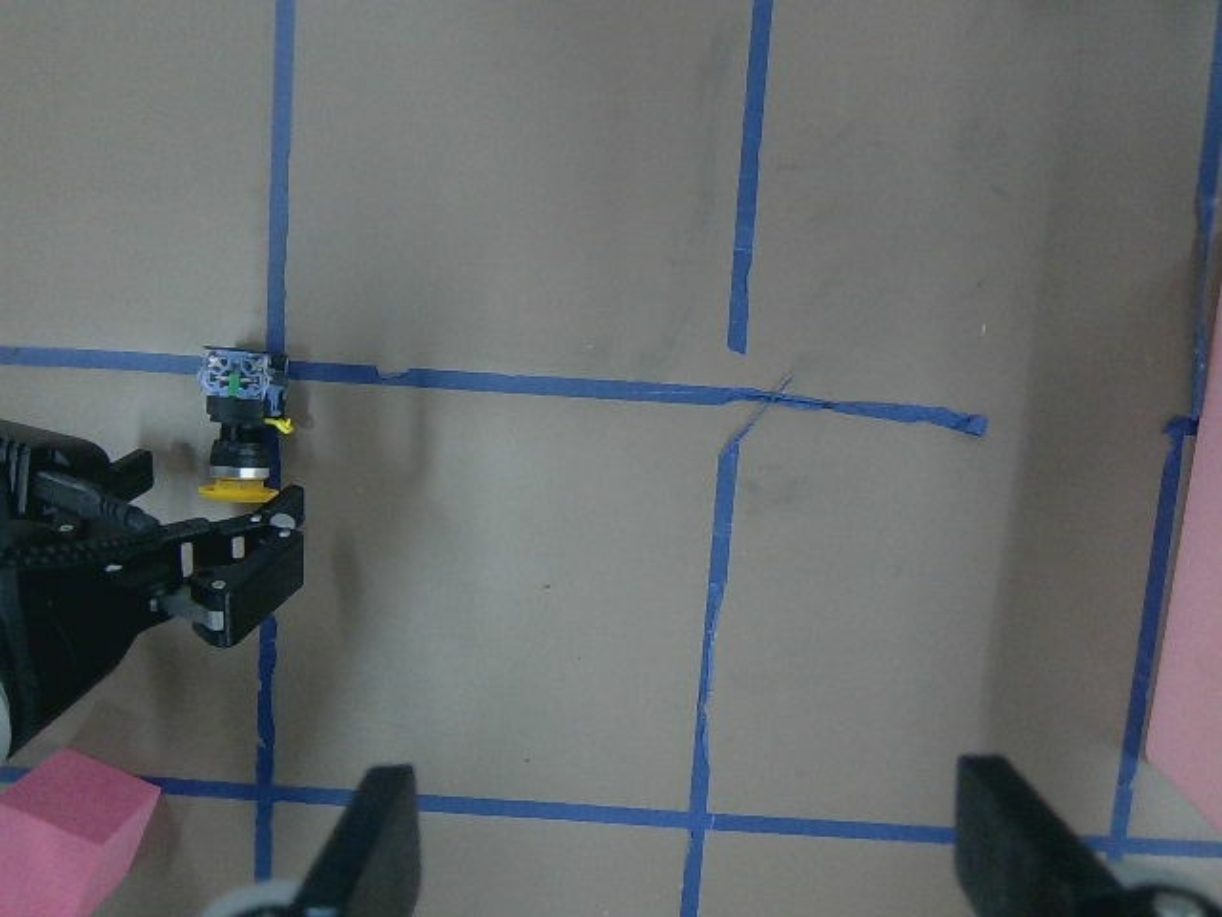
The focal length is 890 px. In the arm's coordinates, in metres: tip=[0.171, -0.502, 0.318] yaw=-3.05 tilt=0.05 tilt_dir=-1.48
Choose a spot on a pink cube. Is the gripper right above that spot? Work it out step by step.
Pink cube: pixel (73, 816)
Going straight down, the gripper lands at: (643, 538)
Error right in the picture ≈ -0.294 m
Error up in the picture ≈ -0.130 m
Picture right, in the arm's axes = (cos(yaw), sin(yaw)) = (cos(-3.05), sin(-3.05)) = (-0.996, -0.091)
Picture up, in the arm's axes = (-sin(yaw), cos(yaw)) = (0.091, -0.996)
Move = error right * picture right + error up * picture up = -0.294 * (-0.996, -0.091) + (-0.130) * (0.091, -0.996) = (0.281, 0.156) m
Target = tip + move = (0.171, -0.502) + (0.281, 0.156) = (0.452, -0.346) m
Length of the move = sqrt(0.281^2 + 0.156^2) = 0.321 m
Lined up (within 0.02 m)? 0.321 >= 0.02, so no
